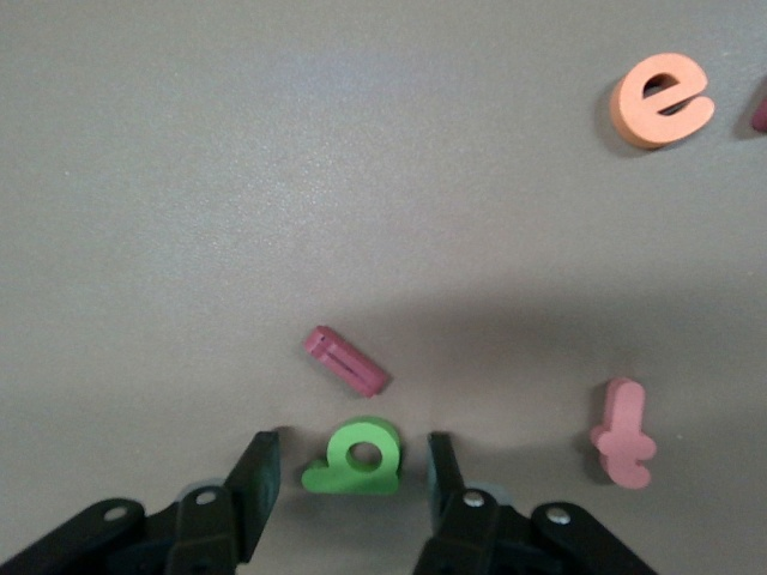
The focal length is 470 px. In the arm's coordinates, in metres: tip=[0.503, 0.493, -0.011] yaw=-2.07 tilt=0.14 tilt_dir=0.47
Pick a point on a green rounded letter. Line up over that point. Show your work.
Green rounded letter: at (361, 459)
Spot straight below the gripper: (355, 458)
Gap right in the image ≈ 0.004 m
Gap up in the image ≈ 0.002 m
Image right, in the arm's axes = (cos(yaw), sin(yaw)) = (cos(-2.07), sin(-2.07)) = (-0.479, -0.878)
Image up, in the arm's axes = (-sin(yaw), cos(yaw)) = (0.878, -0.479)
Move = gap right × image right + gap up × image up = 0.004 × (-0.479, -0.878) + 0.002 × (0.878, -0.479) = (0.000, -0.004) m
New position = tip + move = (0.503, 0.493) + (0.000, -0.004) = (0.503, 0.489) m
Length of the move = √(0.000² + (-0.004)²) = 0.004 m
Already lined up (within 0.02 m)? 0.004 < 0.02, so yes
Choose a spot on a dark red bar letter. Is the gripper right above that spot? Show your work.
Dark red bar letter: at (345, 359)
Spot straight below the gripper: (355, 458)
Gap right in the image ≈ 0.000 m
Gap up in the image ≈ 0.038 m
Image right, in the arm's axes = (cos(yaw), sin(yaw)) = (cos(-2.07), sin(-2.07)) = (-0.479, -0.878)
Image up, in the arm's axes = (-sin(yaw), cos(yaw)) = (0.878, -0.479)
Move = gap right × image right + gap up × image up = 0.000 × (-0.479, -0.878) + 0.038 × (0.878, -0.479) = (0.033, -0.018) m
New position = tip + move = (0.503, 0.493) + (0.033, -0.018) = (0.536, 0.475) m
Length of the move = √(0.033² + (-0.018)²) = 0.038 m
Lined up (within 0.02 m)? 0.038 ≥ 0.02, so no
